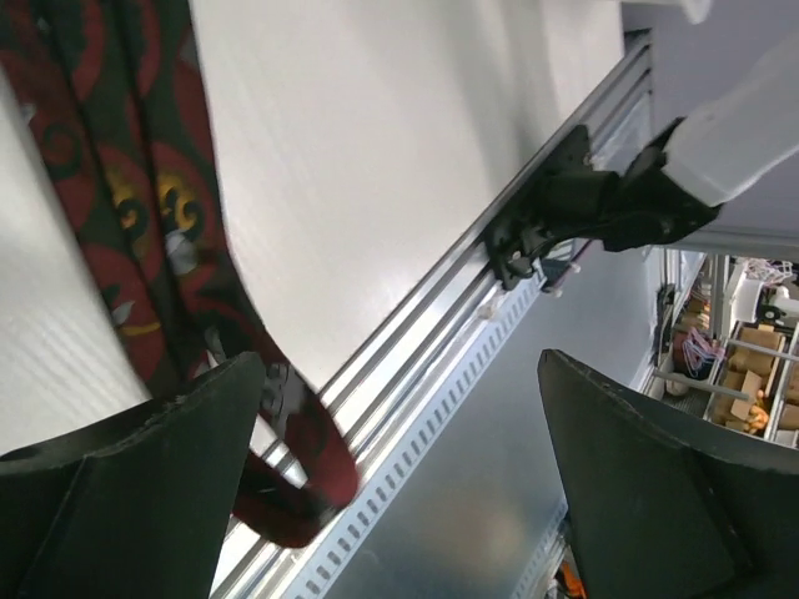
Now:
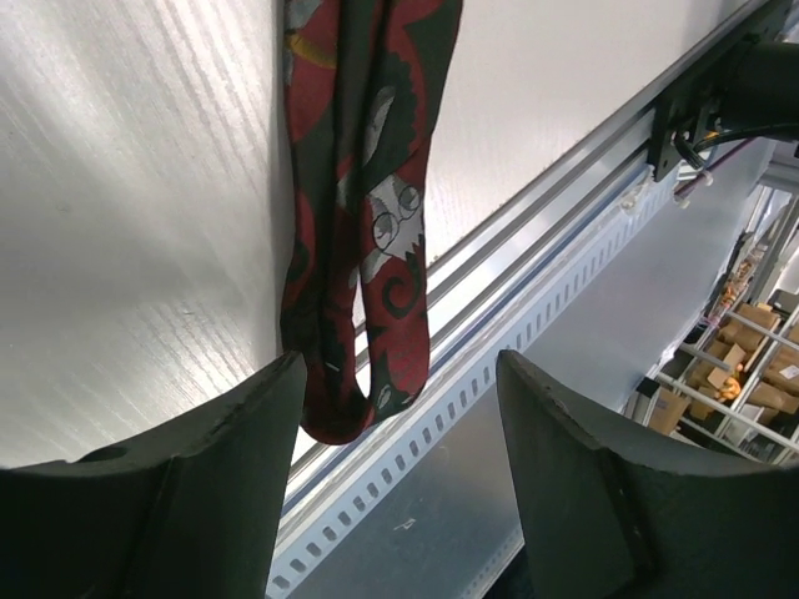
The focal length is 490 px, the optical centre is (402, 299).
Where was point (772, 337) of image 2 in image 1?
[782, 357]
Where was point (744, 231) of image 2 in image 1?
[665, 284]
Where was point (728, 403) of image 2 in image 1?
[760, 433]
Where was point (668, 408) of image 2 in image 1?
hidden
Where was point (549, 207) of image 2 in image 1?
[403, 341]
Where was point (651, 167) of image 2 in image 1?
[499, 282]
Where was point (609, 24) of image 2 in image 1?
[403, 211]
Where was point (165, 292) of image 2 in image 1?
hidden
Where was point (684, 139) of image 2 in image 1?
[516, 257]
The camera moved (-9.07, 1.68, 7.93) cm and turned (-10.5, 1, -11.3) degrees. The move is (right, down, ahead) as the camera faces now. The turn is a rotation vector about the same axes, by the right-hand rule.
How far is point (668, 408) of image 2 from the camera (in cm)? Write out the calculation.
Match in image 1: hidden, so can't triangulate
Estimated depth ≈ 369.0 cm
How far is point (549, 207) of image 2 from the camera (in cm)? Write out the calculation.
Match in image 1: (403, 341)
Lens distortion: small
Without the rotation = (403, 341) rotated by (10.5, -1, 11.3) degrees = (395, 250)
Disparity in x = 395 - 549 = -154 px
Pixels from centre = 395 - 402 = -7 px
Depth = (focal length * move right - pixels from centre * move ahead) / disparity = (490 * (-9.07) - (-7) * 7.93) / (-154) = (-4444.3 - (-55.51)) / (-154) = -4388.79 / (-154) = 28.5 cm
